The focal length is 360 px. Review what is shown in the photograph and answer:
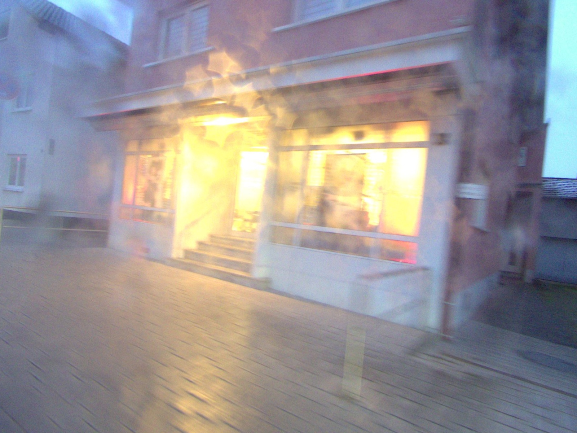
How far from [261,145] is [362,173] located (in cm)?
331

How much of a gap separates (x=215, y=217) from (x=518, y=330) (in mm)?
6944

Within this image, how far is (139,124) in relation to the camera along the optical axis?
8033 millimetres

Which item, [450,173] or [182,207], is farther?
[182,207]

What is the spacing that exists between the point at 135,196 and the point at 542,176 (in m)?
16.2

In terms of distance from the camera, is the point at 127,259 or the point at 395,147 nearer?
the point at 395,147

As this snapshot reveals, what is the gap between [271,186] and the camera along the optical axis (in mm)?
6484

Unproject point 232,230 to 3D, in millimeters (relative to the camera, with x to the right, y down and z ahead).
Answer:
(-1378, 317, 8743)

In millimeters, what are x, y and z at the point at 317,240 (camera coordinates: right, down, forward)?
(493, 398, 6127)

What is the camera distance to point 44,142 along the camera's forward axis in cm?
1227

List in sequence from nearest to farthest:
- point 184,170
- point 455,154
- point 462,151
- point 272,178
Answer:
point 455,154 → point 462,151 → point 272,178 → point 184,170

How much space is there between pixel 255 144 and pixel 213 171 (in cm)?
118

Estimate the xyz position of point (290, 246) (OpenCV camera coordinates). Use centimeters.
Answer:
(3, 51, 635)

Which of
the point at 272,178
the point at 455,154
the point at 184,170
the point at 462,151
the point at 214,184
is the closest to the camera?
the point at 455,154

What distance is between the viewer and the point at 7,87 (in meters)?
7.73

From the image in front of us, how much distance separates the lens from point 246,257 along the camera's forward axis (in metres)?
7.29

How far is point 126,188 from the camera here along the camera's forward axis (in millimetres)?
9800

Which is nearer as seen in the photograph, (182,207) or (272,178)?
(272,178)

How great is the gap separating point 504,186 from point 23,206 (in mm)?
16309

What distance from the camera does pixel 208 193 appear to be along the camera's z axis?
8.35 meters

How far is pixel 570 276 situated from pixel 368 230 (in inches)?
620

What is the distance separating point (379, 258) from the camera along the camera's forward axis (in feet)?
17.7

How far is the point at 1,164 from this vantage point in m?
13.9
